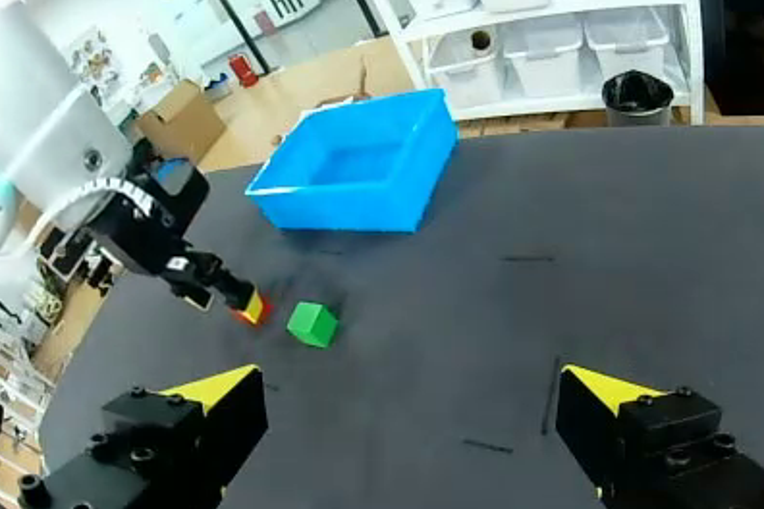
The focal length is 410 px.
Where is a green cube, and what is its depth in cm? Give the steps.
Location: (311, 326)
Opposite edges: (291, 312), (336, 335)
Size in pixels = √((336 − 291)² + (335 − 312)²) = 51 px
Physical size ≈ 4.7 cm
Distance = focal length × physical size / size in pixels = 410 × 4.7 / 51 = 37.8 cm
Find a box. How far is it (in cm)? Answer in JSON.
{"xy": [340, 201], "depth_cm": 41.5}
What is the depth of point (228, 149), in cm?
283.3
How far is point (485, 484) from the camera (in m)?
0.227
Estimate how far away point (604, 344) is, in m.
0.263
